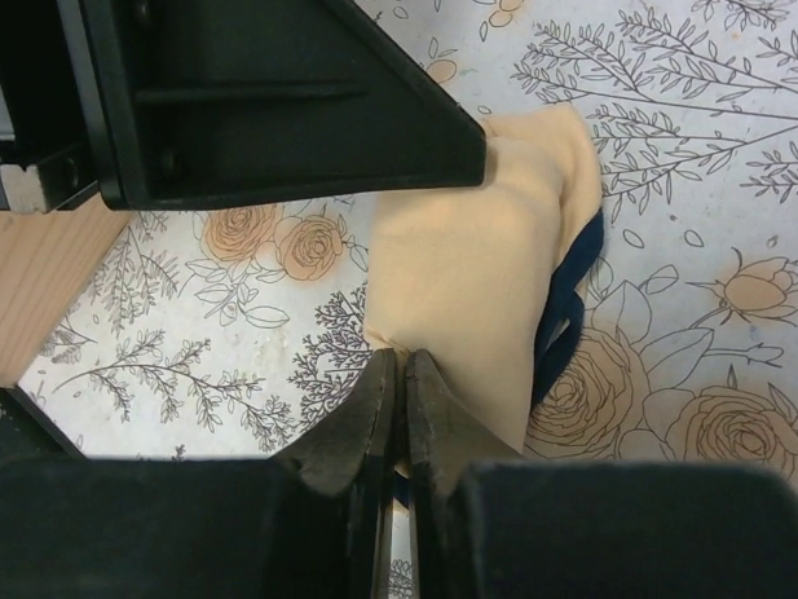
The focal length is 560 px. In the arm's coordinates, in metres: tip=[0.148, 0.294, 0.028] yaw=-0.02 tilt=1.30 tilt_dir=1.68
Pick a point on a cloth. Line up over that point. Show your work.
Cloth: pixel (470, 246)
Where the gripper would land: (436, 383)
Offset right in the image ≈ 0.023 m
Offset up in the image ≈ 0.025 m
Image right, in the arm's axes = (cos(yaw), sin(yaw)) = (cos(-0.02), sin(-0.02)) = (1.000, -0.020)
Image up, in the arm's axes = (-sin(yaw), cos(yaw)) = (0.020, 1.000)
Move = offset right · image right + offset up · image up = 0.023 · (1.000, -0.020) + 0.025 · (0.020, 1.000) = (0.024, 0.025) m
Goal = tip + move = (0.148, 0.294) + (0.024, 0.025) = (0.172, 0.319) m
Length of the move = √(0.024² + 0.025²) = 0.035 m
Lined up already (within 0.02 m)? 0.035 ≥ 0.02, so no
